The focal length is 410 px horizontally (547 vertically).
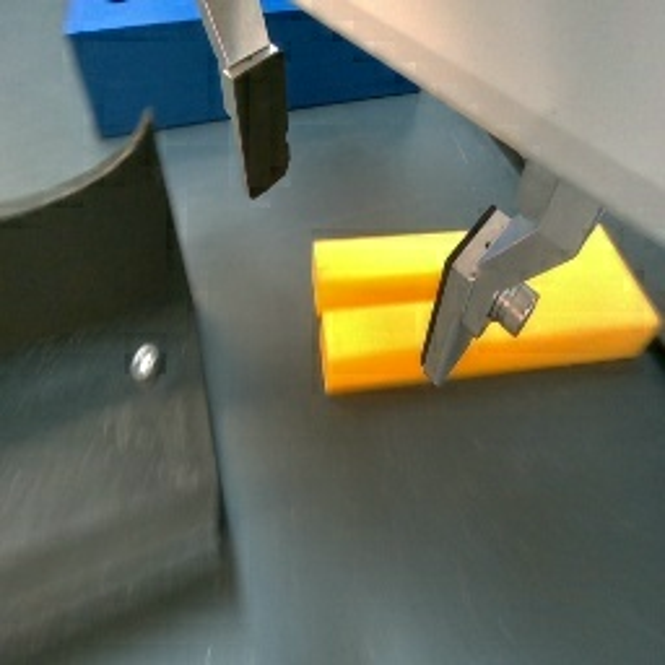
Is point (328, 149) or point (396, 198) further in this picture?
point (328, 149)

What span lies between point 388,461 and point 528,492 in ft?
0.18

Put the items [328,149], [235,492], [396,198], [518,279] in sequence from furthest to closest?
[328,149]
[396,198]
[235,492]
[518,279]

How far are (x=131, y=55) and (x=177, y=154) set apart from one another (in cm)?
4.8

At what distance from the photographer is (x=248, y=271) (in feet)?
0.69

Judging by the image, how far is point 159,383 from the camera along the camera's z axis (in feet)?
0.55

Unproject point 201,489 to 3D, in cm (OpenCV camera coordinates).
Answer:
(-4.5, 4.3, 14.7)

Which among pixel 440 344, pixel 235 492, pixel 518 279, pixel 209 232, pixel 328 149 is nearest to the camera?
pixel 518 279

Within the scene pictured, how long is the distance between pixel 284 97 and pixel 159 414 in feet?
0.34

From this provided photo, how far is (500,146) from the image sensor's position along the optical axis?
0.899 feet

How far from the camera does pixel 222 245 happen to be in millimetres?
218

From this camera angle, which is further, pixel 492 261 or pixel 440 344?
pixel 440 344

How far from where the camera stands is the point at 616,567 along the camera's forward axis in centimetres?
14.6

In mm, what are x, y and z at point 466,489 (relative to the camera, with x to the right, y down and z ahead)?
(55, 46, 158)

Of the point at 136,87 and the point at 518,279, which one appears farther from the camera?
the point at 136,87

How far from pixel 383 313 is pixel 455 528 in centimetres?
7.0

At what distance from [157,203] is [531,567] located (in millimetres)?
172

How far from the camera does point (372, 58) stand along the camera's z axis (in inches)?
11.04

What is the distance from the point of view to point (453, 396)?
0.585ft

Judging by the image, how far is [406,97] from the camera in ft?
0.99

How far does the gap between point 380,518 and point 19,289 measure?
155 millimetres

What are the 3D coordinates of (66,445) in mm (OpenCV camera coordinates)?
(-98, 32, 153)

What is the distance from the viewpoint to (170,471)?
0.492 feet
